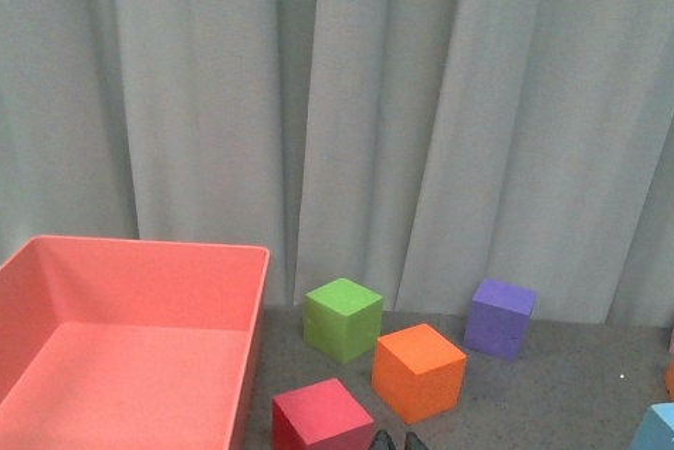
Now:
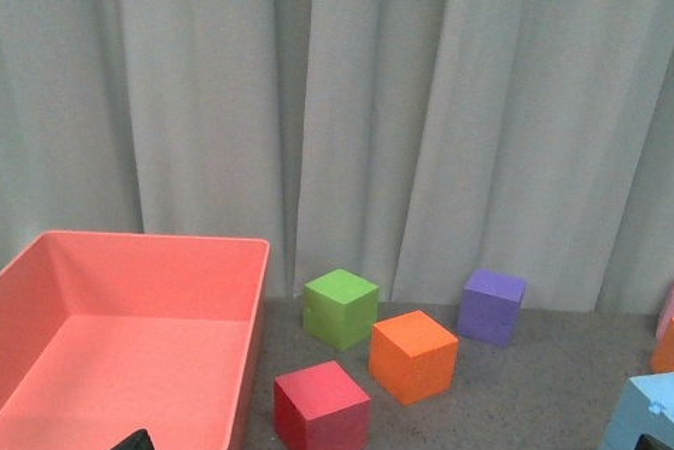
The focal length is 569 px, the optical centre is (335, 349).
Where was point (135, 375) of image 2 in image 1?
[127, 388]
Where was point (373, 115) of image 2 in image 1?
[380, 118]
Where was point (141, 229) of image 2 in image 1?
[136, 234]
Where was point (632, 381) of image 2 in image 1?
[653, 409]
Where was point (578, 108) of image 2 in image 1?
[594, 113]
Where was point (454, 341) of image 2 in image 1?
[462, 357]
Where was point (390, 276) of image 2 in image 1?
[395, 284]
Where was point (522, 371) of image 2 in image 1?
[532, 387]
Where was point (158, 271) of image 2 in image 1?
[153, 279]
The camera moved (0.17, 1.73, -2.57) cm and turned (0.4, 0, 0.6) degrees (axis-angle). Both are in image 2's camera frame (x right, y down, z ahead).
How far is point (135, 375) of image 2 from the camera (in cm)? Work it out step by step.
In image 1: (127, 388)
Lens distortion: small
Without the rotation = (127, 388) rotated by (-0.4, 0, -0.6) degrees = (127, 394)
Disparity in y = 394 - 375 = 19 px
Pixels from centre = 394 - 349 = 45 px
Depth = (focal length * move down - pixels from centre * move ahead) / disparity = (569 * 1.73 - 45 * (-2.57)) / 19 = (984.37 - (-115.65)) / 19 = 1100.02 / 19 = 57.9 cm
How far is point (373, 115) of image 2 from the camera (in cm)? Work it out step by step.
In image 1: (380, 118)
Lens distortion: small
Without the rotation = (380, 118) rotated by (-0.4, 0, -0.6) degrees = (377, 122)
Disparity in y = 122 - 115 = 7 px, too small to triangulate
Estimated depth ~ 61.4 cm
